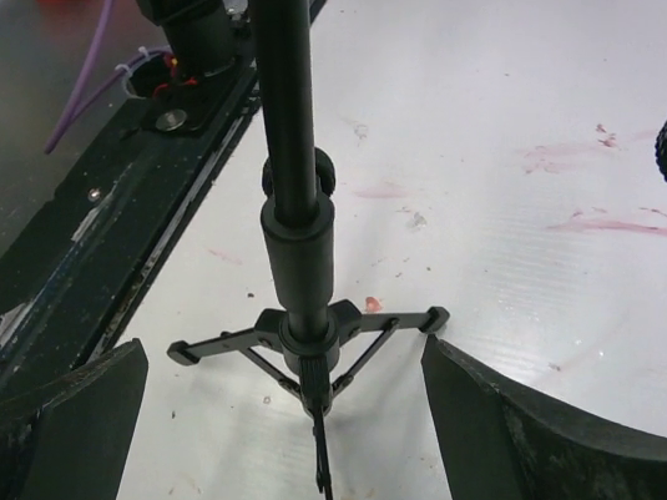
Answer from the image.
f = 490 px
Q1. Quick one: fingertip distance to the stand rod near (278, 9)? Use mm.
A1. I'd put it at 95 mm.

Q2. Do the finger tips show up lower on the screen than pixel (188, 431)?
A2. No.

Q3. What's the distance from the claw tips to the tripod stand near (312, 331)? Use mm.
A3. Estimated at 28 mm.

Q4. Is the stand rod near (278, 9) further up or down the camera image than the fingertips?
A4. In the camera image, the stand rod near (278, 9) appears further up.

